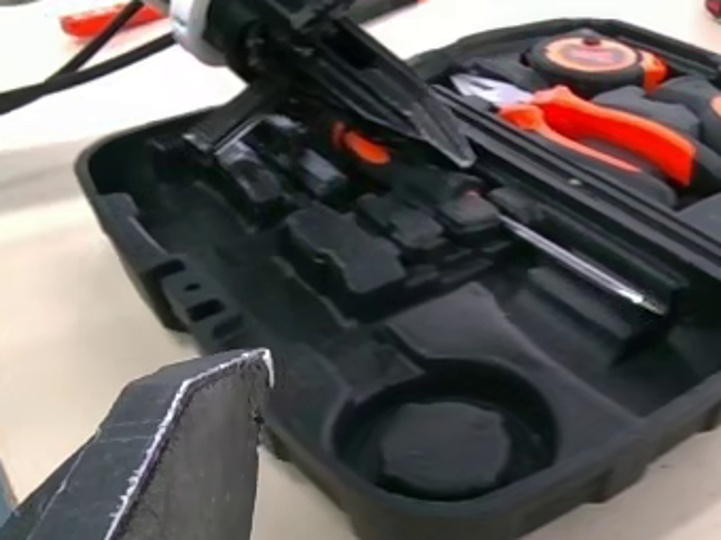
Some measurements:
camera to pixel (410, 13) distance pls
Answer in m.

About 0.572 meters

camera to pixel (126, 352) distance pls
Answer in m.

About 0.286 meters

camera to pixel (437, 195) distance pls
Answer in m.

About 0.317 meters

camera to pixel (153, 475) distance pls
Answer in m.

About 0.068 meters

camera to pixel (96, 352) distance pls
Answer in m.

About 0.288 meters

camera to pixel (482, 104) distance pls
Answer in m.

About 0.372 meters

